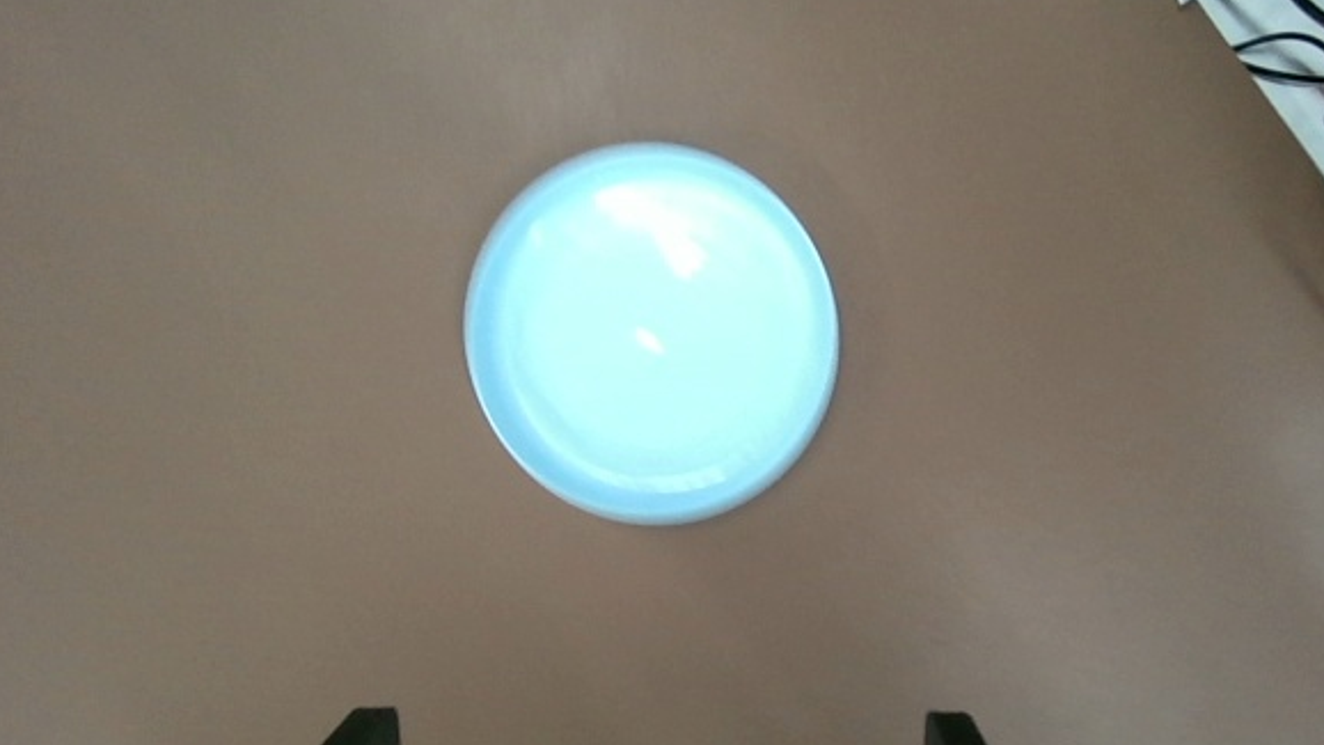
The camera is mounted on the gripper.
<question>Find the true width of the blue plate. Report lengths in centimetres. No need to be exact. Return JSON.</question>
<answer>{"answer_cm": 19}</answer>
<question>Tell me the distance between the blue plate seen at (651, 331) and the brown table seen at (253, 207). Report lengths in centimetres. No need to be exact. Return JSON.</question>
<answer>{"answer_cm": 22}</answer>
